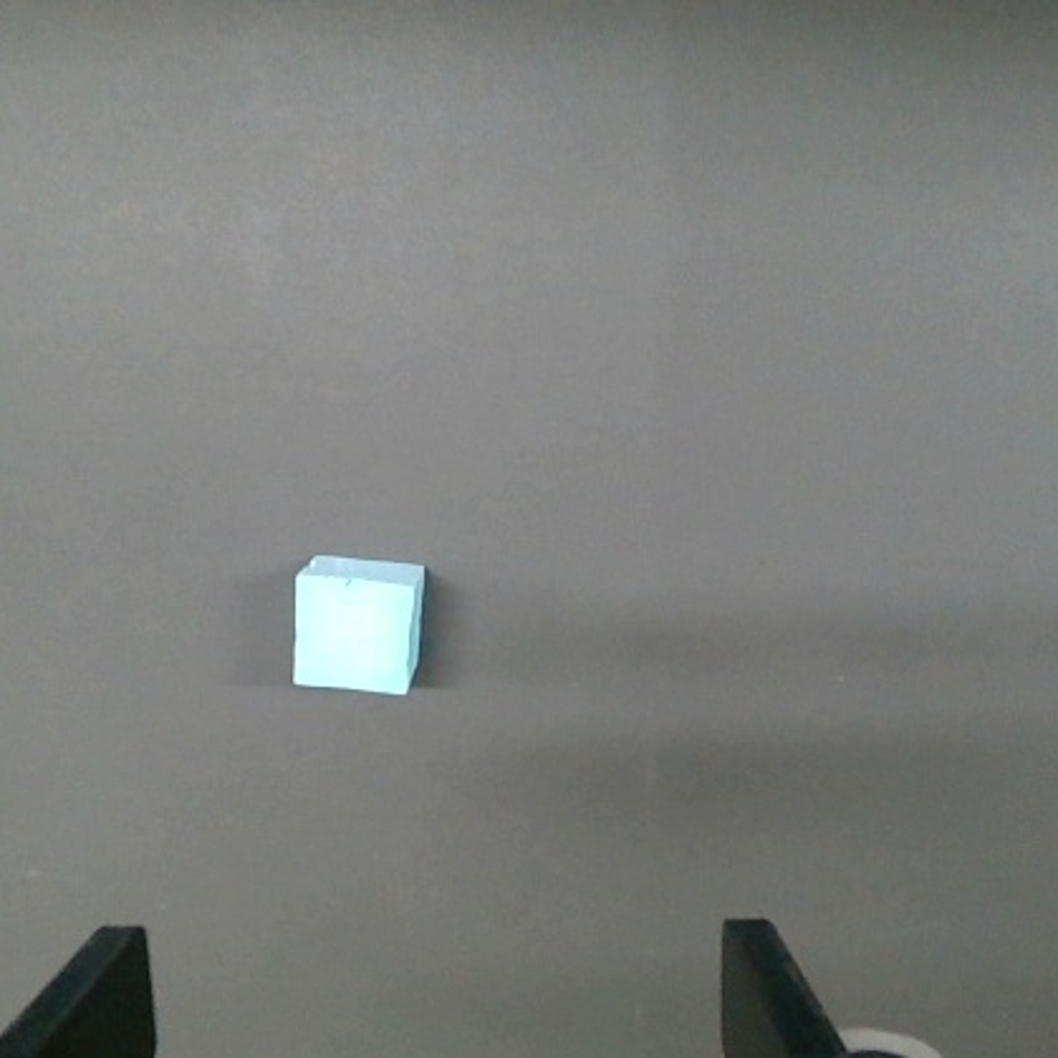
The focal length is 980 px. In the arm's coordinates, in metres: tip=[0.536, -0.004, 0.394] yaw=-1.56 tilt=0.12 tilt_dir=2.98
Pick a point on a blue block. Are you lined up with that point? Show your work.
Blue block: at (357, 607)
Spot straight below the gripper: (499, 578)
Gap right in the picture ≈ -0.071 m
Gap up in the picture ≈ -0.004 m
Picture right, in the arm's axes = (cos(yaw), sin(yaw)) = (cos(-1.56), sin(-1.56)) = (0.011, -1.000)
Picture up, in the arm's axes = (-sin(yaw), cos(yaw)) = (1.000, 0.011)
Move = gap right · picture right + gap up · picture up = -0.071 · (0.011, -1.000) + (-0.004) · (1.000, 0.011) = (-0.005, 0.071) m
Target = tip + move = (0.536, -0.004) + (-0.005, 0.071) = (0.531, 0.067) m
Distance to move = √((-0.005)² + 0.071²) = 0.071 m
Lined up (within 0.02 m)? 0.071 ≥ 0.02, so no
